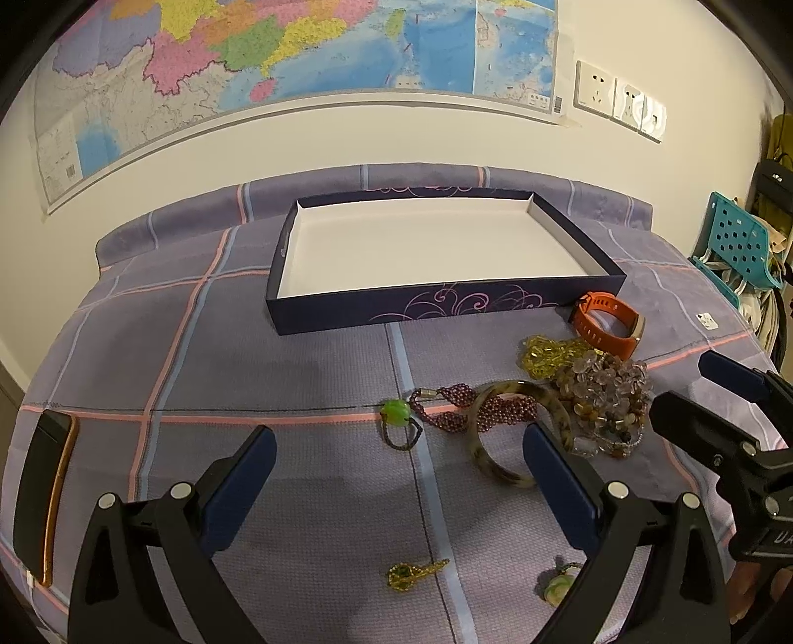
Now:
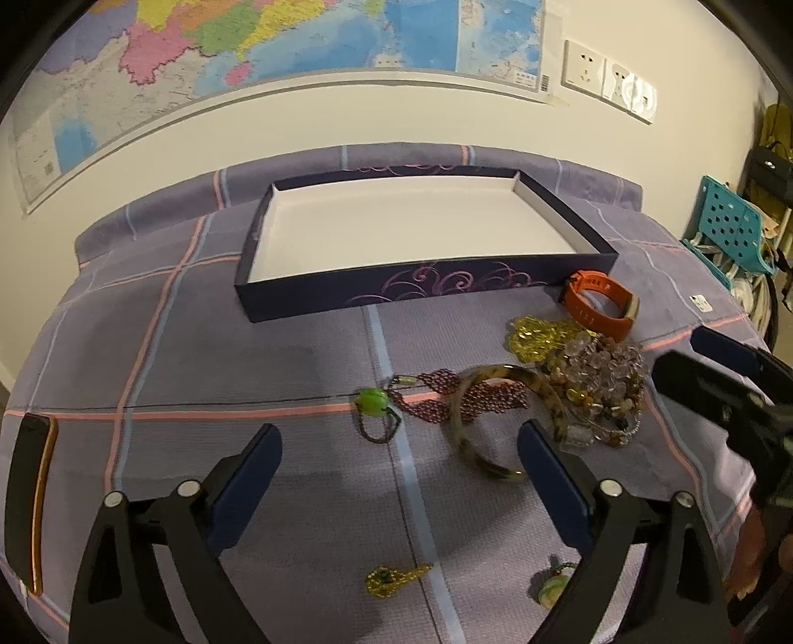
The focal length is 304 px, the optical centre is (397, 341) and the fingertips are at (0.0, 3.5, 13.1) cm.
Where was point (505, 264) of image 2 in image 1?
[519, 286]
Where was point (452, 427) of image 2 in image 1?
[469, 437]
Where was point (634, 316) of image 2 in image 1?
[639, 335]
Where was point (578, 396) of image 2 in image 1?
[584, 410]
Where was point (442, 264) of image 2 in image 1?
[461, 286]
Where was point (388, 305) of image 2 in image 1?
[410, 324]
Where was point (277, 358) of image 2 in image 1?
[305, 370]
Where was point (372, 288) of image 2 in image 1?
[395, 307]
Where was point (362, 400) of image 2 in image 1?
[386, 411]
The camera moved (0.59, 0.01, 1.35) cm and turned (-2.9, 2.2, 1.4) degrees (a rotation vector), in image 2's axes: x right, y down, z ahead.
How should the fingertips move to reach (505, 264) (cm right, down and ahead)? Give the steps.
Match in image 1: (519, 286)
Lens distortion: small
Corrected for the turn = (519, 286) rotated by (2.9, -2.2, -1.4) degrees = (505, 268)
Disparity in y = 268 - 264 = 4 px, too small to triangulate
Depth by eye: about 19.3 cm
Right of the camera: about 7.3 cm
Down from the camera: about -5.3 cm
Offset = (right, down, depth) - fingertips = (7.3, -5.3, 19.3) - (0.0, 3.5, 13.1) = (7.3, -8.8, 6.2) cm
Is that point where the fingertips would close? no
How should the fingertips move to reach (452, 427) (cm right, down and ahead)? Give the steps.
Match in image 1: (469, 437)
Lens distortion: small
Corrected for the turn = (469, 437) rotated by (2.9, -2.2, -1.4) degrees = (458, 418)
Disparity in y = 418 - 427 = -9 px, too small to triangulate
Depth by eye: about 13.8 cm
Right of the camera: about 2.6 cm
Down from the camera: about 4.1 cm
Offset = (right, down, depth) - fingertips = (2.6, 4.1, 13.8) - (0.0, 3.5, 13.1) = (2.6, 0.6, 0.7) cm
Is that point where the fingertips would close? maybe
